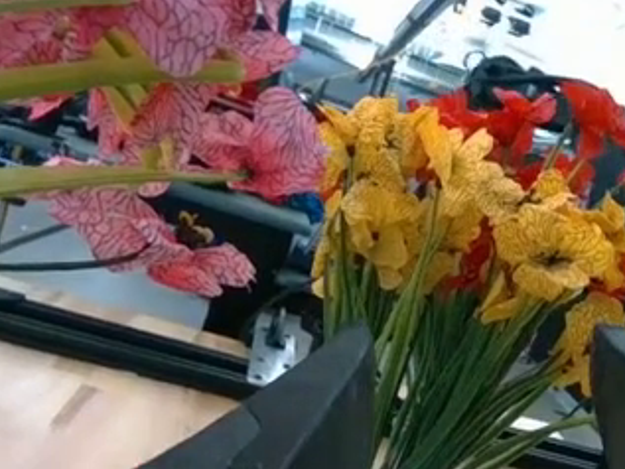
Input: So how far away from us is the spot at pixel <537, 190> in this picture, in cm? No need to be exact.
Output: 21 cm from the camera.
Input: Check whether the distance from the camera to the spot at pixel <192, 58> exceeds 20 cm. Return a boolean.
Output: false
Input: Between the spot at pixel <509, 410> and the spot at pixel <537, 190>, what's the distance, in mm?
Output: My estimate is 89 mm.
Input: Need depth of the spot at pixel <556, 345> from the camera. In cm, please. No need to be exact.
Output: The camera is 23 cm from the spot at pixel <556, 345>.
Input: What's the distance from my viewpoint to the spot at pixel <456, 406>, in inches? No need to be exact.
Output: It's 10 in away.
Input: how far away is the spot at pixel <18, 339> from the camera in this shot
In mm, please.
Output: 653 mm.
